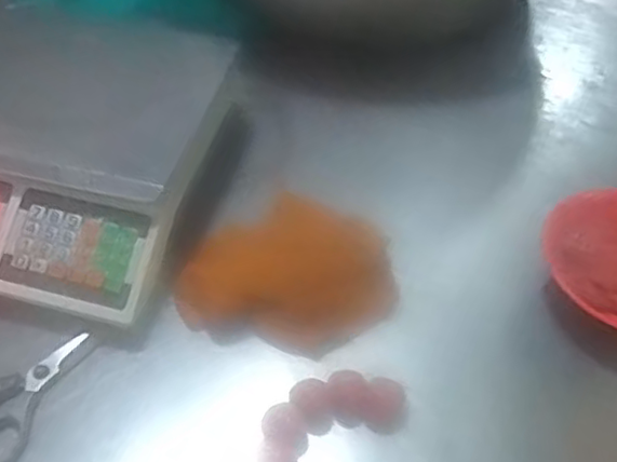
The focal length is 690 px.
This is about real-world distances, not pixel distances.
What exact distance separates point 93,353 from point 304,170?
12.40 inches

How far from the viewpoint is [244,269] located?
623 millimetres

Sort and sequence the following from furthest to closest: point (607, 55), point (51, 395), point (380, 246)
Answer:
1. point (607, 55)
2. point (380, 246)
3. point (51, 395)

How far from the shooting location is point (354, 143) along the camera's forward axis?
2.658 ft

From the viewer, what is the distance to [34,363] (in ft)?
1.907

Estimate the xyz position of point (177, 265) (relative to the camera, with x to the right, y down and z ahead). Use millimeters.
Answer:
(-122, 32, 641)

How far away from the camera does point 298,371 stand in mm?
596

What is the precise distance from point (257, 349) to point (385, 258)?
146mm

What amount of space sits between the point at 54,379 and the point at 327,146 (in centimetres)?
39.5

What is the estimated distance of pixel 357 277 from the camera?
63.2 cm

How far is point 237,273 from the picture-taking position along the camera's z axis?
24.44 inches

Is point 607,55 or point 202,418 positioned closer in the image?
point 202,418

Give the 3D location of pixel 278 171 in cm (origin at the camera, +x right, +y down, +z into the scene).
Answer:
(-3.4, -6.5, 76.3)

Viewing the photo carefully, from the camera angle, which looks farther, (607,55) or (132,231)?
(607,55)

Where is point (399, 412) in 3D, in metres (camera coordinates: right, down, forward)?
(0.074, 0.148, 0.556)

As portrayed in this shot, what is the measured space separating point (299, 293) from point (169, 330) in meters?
0.122

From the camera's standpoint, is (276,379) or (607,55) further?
(607,55)

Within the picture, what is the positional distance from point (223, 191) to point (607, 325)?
38.6 centimetres

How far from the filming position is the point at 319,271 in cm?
63.1

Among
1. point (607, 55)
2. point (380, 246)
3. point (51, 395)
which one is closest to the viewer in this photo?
point (51, 395)

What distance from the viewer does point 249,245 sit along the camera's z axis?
630mm

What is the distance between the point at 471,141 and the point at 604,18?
0.323 metres

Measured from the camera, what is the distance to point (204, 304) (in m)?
0.611
